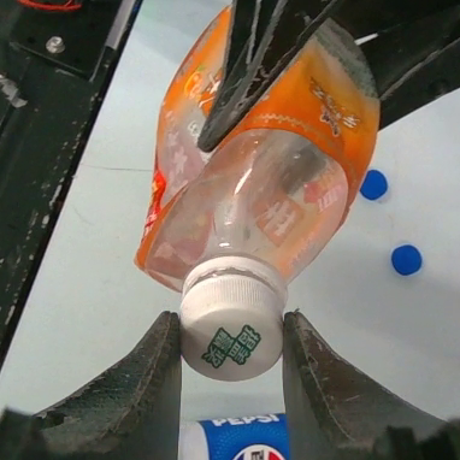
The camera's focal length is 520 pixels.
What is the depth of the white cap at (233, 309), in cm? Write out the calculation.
Real size ≈ 3.5 cm
Opposite edges: (233, 257), (233, 379)
Size in the image = 379 - 257 = 122 px
Depth = focal length · real size / size in the image = 520 · 3.5 / 122 = 14.9 cm
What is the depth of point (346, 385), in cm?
9.0
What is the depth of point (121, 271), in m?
0.42
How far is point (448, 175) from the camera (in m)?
0.59
